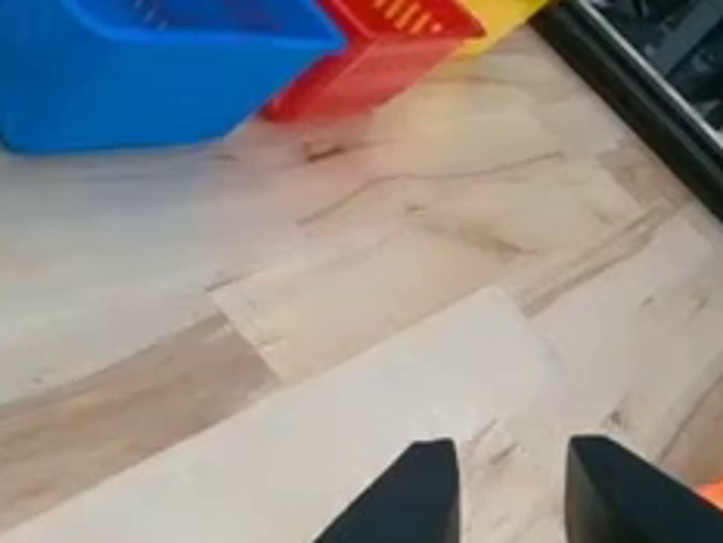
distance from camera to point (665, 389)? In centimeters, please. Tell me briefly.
Point (665, 389) sits 44.2 cm from the camera.
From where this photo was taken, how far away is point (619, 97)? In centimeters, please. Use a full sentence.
From where the picture was taken, point (619, 97) is about 70.5 cm away.
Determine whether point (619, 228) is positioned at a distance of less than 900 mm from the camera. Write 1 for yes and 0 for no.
1
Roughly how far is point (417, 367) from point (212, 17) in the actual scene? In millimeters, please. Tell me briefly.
Straight-line distance, point (417, 367) to point (212, 17): 144 mm.
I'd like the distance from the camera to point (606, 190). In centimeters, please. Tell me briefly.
Looking through the camera, point (606, 190) is about 57.6 cm away.
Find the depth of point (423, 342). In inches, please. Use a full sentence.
In this image, the depth of point (423, 342) is roughly 13.9 in.
